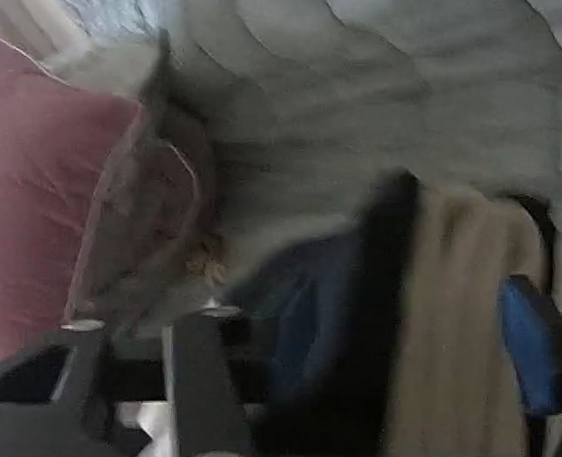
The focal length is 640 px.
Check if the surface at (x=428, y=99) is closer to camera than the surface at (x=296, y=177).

Yep.

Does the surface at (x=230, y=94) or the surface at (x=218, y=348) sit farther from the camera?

surface at (x=230, y=94)

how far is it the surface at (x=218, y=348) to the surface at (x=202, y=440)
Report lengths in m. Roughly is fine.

0.02

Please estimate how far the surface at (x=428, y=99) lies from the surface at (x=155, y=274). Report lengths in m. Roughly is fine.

0.53

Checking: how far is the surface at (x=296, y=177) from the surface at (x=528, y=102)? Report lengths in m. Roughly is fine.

0.39

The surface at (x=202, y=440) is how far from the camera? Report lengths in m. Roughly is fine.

0.07

